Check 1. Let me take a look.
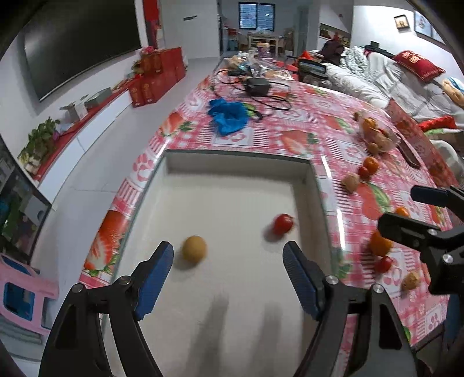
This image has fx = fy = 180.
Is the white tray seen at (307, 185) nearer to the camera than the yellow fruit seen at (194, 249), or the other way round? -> the yellow fruit
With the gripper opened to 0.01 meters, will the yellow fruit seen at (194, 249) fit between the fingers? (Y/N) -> N
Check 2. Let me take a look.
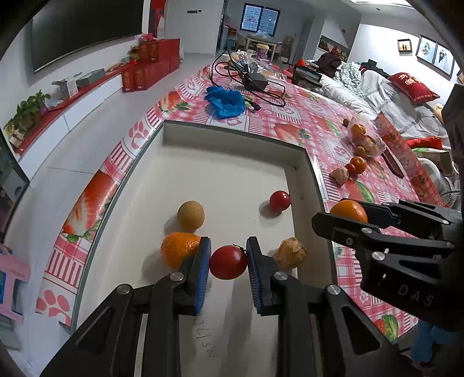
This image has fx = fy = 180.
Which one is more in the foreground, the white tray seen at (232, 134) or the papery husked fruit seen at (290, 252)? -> the papery husked fruit
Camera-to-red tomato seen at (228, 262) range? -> 0.105 meters
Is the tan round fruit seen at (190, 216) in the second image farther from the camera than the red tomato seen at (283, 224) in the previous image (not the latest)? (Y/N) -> N
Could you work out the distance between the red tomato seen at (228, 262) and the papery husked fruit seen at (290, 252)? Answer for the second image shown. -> 0.068 meters
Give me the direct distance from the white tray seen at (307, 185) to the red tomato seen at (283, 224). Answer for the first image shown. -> 0.077 meters
